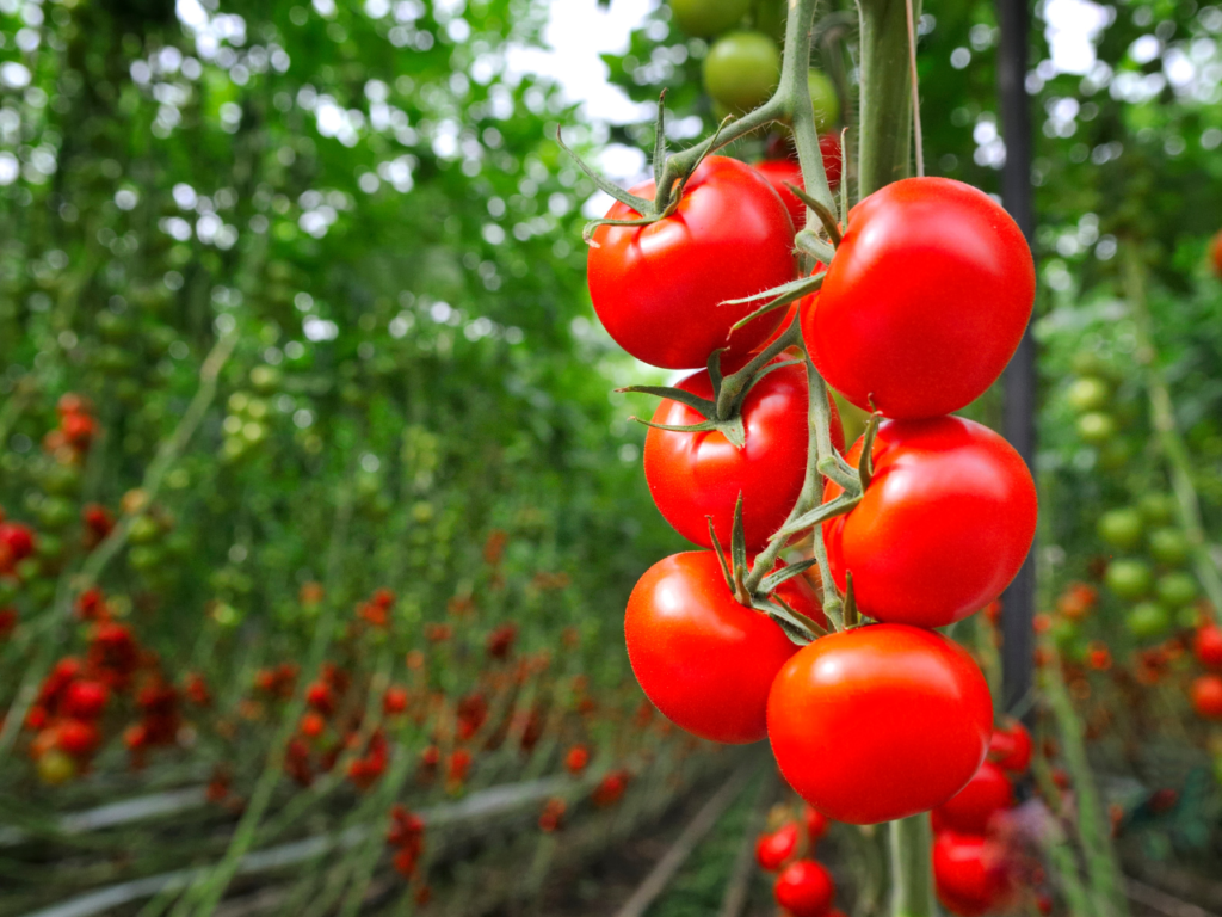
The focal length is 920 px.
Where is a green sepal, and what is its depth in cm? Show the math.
Location: (677, 397)
Edges: (616, 389), (716, 408)
Apparent size = sqrt((716 - 616)**2 + (408 - 389)**2) = 102 px
Real size ~ 3.3 cm
Depth = focal length * real size / apparent size = 920 * 3.3 / 102 = 29.8 cm
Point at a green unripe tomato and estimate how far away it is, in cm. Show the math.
Location: (742, 69)
Edges: (718, 100), (767, 37)
Apparent size = sqrt((767 - 718)**2 + (100 - 37)**2) = 80 px
Real size ~ 4.1 cm
Depth = focal length * real size / apparent size = 920 * 4.1 / 80 = 47.1 cm
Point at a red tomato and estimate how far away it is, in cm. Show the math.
Location: (921, 299)
Edges: (861, 406), (982, 194)
Apparent size = sqrt((982 - 861)**2 + (406 - 194)**2) = 244 px
Real size ~ 6.8 cm
Depth = focal length * real size / apparent size = 920 * 6.8 / 244 = 25.6 cm
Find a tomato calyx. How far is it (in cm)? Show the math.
Location: (723, 392)
Edges: (648, 425), (797, 343)
Apparent size = sqrt((797 - 648)**2 + (425 - 343)**2) = 170 px
Real size ~ 5.5 cm
Depth = focal length * real size / apparent size = 920 * 5.5 / 170 = 29.8 cm
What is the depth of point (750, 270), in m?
0.29
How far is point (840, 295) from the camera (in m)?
0.25
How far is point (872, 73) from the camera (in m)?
0.27
